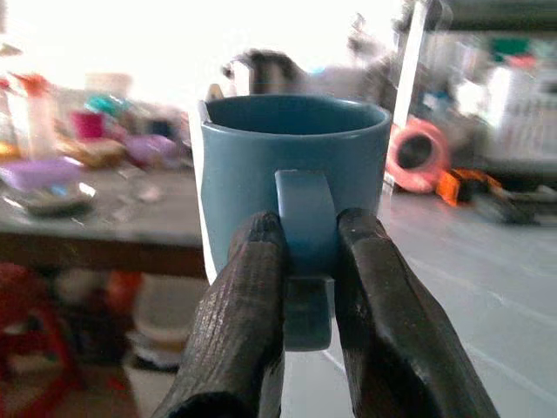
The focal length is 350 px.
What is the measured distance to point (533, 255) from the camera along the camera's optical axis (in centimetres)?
50.2

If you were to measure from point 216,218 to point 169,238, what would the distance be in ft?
1.45

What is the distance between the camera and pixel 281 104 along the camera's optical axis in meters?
0.18

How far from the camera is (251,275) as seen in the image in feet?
0.21

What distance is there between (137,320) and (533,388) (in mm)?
905

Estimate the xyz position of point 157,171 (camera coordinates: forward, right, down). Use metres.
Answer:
(0.930, -0.313, -0.086)

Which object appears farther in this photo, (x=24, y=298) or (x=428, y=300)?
(x=24, y=298)

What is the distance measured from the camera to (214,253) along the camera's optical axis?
134mm

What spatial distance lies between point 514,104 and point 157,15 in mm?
971

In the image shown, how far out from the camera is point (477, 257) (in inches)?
19.30

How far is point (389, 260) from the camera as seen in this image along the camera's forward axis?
0.223ft

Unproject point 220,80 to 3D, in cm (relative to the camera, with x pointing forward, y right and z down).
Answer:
(93.8, -14.9, -32.8)

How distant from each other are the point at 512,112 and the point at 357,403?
0.82m

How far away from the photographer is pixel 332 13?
3.222ft

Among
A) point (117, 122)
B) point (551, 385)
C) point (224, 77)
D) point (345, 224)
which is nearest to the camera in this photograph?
point (345, 224)

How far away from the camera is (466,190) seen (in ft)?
2.24

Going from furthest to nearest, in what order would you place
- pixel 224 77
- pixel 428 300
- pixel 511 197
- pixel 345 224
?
pixel 224 77 → pixel 511 197 → pixel 345 224 → pixel 428 300

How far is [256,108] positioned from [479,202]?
1.981ft

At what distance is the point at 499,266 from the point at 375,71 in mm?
653

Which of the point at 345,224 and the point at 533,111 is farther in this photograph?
the point at 533,111

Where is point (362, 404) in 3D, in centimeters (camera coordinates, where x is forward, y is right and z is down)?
(6.6, 1.6, 3.8)

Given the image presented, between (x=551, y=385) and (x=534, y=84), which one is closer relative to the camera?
(x=551, y=385)

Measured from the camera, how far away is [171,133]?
44.81 inches
